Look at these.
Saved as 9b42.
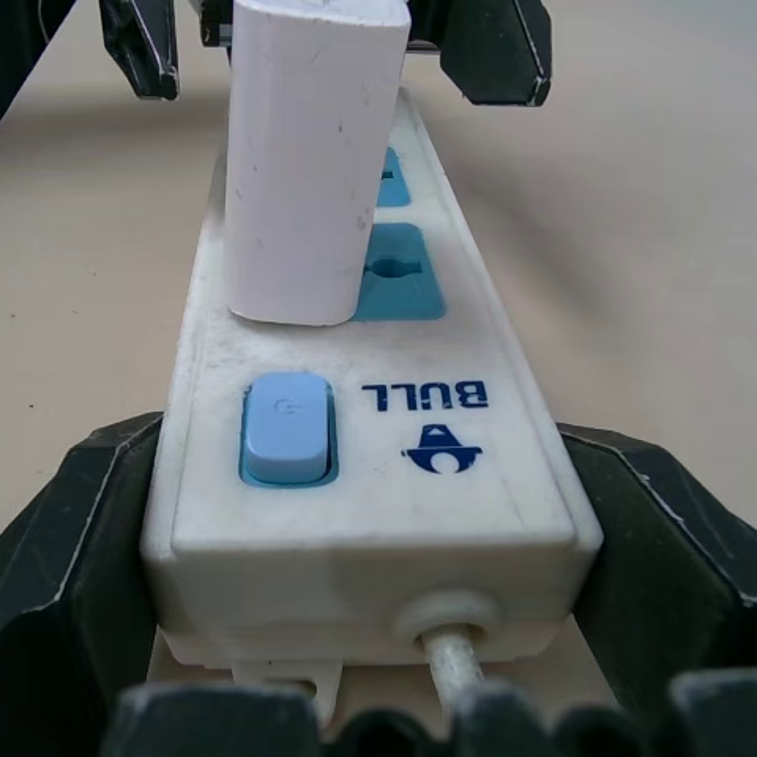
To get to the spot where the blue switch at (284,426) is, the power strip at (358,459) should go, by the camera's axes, 0.4 inches left, 0.2 inches up and 0.0 inches back.
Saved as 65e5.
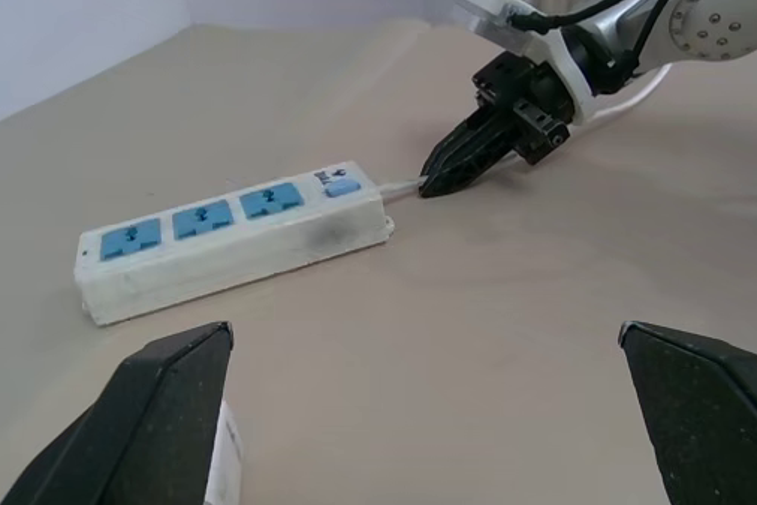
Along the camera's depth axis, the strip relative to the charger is farther.
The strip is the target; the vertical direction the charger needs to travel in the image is up.
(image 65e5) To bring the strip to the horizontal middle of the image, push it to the right.
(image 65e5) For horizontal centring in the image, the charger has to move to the right.
